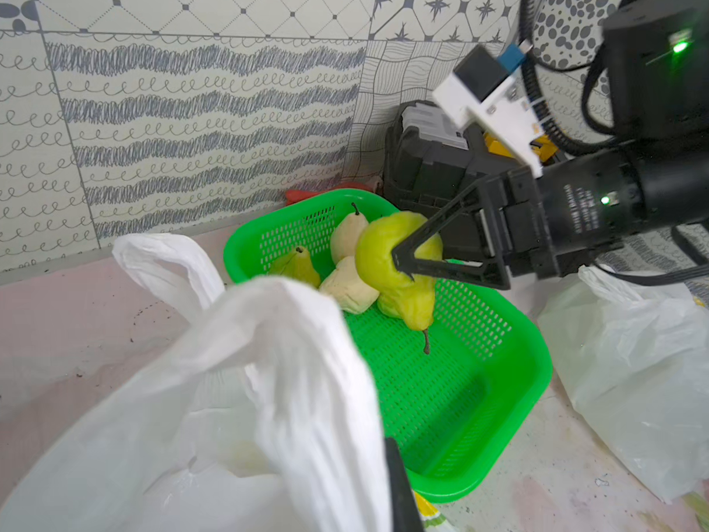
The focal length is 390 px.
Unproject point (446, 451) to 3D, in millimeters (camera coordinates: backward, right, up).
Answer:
(-458, 107, -198)

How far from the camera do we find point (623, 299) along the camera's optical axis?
48.7cm

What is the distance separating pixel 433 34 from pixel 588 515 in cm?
70.0

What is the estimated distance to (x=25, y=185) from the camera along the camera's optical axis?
47.5 cm

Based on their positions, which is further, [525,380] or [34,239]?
[34,239]

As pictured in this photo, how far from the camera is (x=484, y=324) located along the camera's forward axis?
525 mm

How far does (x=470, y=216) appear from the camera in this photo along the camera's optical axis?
247mm

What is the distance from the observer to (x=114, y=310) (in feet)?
1.652

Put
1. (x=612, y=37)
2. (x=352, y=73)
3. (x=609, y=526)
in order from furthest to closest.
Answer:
(x=352, y=73) > (x=609, y=526) > (x=612, y=37)

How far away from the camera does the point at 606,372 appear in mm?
486

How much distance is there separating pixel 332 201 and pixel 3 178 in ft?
1.248

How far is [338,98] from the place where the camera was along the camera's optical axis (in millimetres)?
644

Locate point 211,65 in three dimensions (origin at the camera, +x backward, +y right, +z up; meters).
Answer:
(-0.498, -0.181, 0.241)

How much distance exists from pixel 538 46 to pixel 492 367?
2.117 ft

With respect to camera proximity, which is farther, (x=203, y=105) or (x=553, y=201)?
(x=203, y=105)

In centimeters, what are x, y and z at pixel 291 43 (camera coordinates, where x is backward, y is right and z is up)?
(-53.8, -8.6, 29.3)

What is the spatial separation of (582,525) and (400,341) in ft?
0.912

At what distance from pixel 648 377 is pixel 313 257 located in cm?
46.0

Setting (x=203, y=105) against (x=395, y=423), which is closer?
(x=395, y=423)

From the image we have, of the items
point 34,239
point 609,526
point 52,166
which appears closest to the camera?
point 609,526

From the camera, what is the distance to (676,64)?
176 millimetres

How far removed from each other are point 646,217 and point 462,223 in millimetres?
106

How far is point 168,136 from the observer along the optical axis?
528 mm
